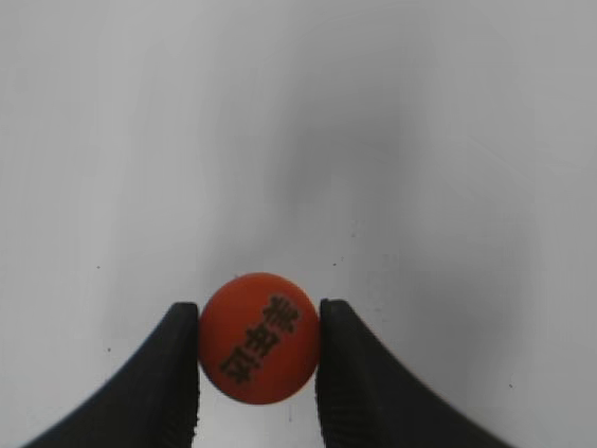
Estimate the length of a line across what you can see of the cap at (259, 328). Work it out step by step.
Physical span ≈ 3.0 cm
Opposite edges: (259, 273), (259, 405)
Span in pixels = 405 − 273 = 132 px
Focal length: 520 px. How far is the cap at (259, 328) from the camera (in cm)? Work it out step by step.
Distance = focal length × physical span / span in pixels = 520 × 3.0 / 132 = 11.8 cm
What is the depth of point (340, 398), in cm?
9.5
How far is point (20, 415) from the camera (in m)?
0.181
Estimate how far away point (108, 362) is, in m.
0.182
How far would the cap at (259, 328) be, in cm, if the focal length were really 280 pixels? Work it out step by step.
Distance = focal length × physical span / span in pixels = 280 × 3.0 / 132 = 6.4 cm
